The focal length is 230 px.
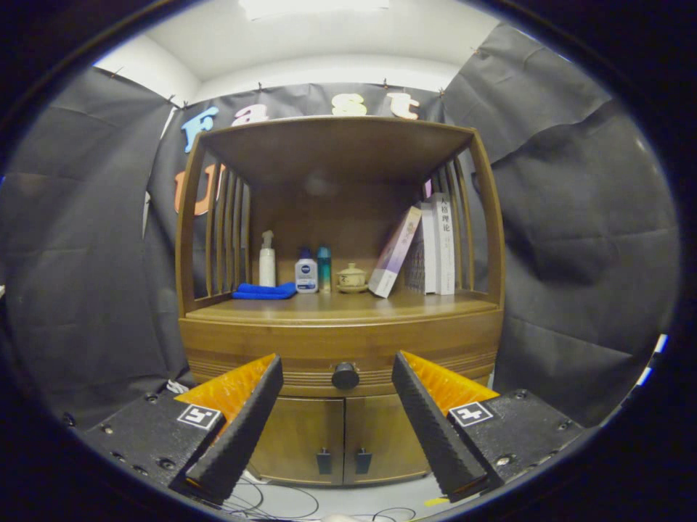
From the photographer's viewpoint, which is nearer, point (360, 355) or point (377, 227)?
point (360, 355)

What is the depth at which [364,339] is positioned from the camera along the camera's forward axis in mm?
320

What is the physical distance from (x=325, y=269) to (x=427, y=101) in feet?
4.823

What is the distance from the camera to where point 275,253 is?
74.5cm

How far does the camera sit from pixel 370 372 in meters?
0.317

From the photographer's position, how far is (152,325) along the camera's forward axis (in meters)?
0.977

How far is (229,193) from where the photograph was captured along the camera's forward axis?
582 millimetres

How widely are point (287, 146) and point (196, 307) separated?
1.445 ft

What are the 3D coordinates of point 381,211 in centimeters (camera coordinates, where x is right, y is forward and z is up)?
(11.2, 76.8, 19.2)

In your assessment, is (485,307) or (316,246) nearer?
(485,307)

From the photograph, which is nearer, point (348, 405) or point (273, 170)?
point (348, 405)

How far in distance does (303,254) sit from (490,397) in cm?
65.2

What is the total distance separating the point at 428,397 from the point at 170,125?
2.172 metres

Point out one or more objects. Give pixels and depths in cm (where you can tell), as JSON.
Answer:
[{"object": "round dark knob", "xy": [345, 375], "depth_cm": 28.4}, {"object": "folded blue cloth", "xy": [265, 291], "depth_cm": 55.7}, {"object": "white spray bottle", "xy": [266, 261], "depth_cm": 66.1}, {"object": "wooden cabinet", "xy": [341, 304]}, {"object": "small lidded ceramic pot", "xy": [351, 277], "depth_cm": 67.4}, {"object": "slim teal bottle", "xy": [324, 269], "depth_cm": 70.4}]

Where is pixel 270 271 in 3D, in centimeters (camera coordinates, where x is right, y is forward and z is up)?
(-22.8, 65.9, -3.5)

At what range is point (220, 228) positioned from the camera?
1.811 ft

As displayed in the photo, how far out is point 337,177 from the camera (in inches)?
27.06

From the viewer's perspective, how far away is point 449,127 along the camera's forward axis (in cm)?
37.7
